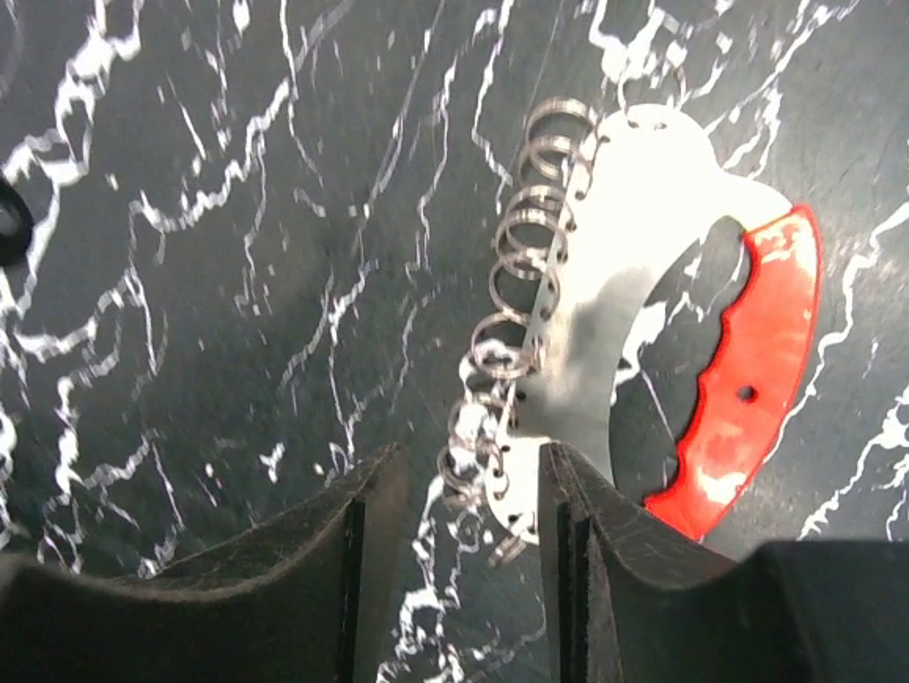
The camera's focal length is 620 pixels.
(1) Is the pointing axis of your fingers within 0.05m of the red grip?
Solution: nope
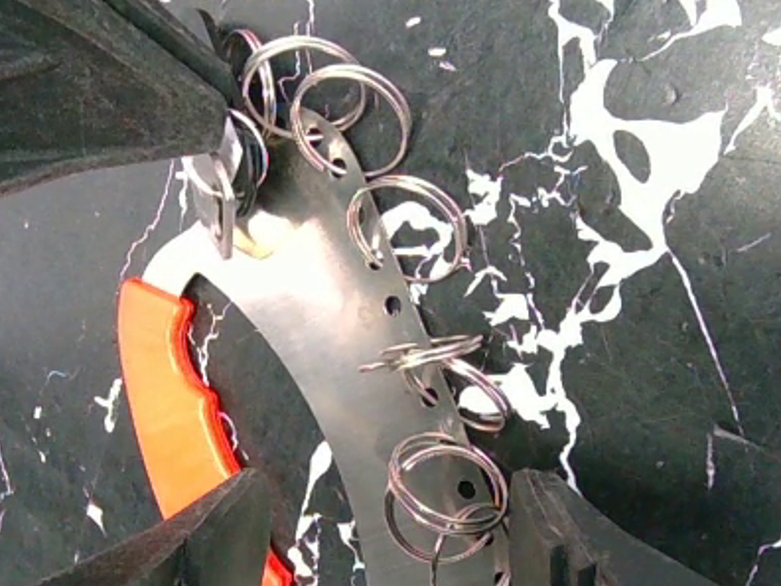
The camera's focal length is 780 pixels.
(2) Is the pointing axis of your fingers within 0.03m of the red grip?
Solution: nope
